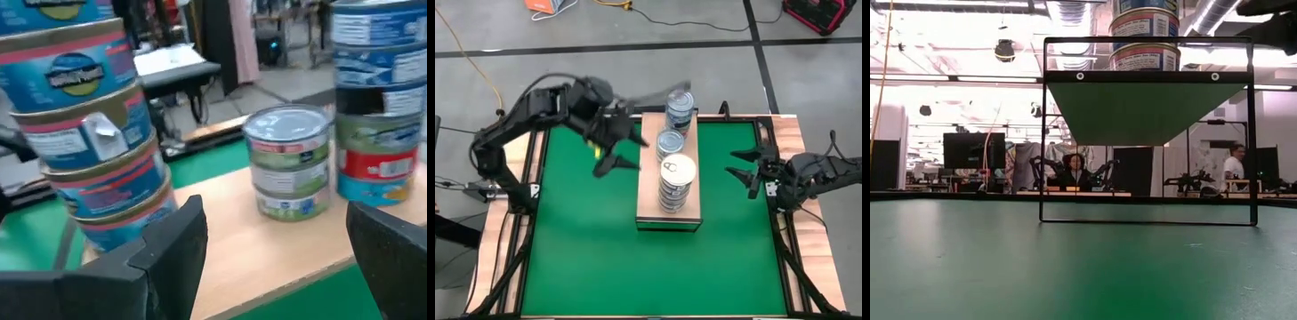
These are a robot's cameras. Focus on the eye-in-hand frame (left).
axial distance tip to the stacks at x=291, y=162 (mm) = 147
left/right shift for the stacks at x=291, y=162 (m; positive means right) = 0.024
